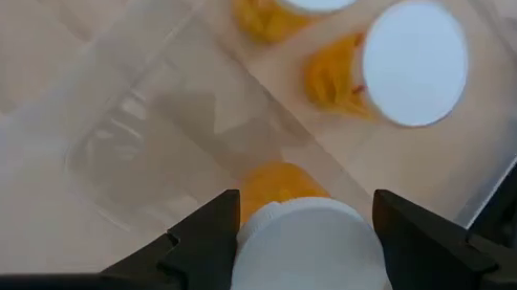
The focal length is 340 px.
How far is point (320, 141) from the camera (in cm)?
18.5
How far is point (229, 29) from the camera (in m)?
0.167
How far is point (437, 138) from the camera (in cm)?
20.7
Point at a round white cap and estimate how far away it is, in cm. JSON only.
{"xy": [309, 277], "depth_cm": 9.1}
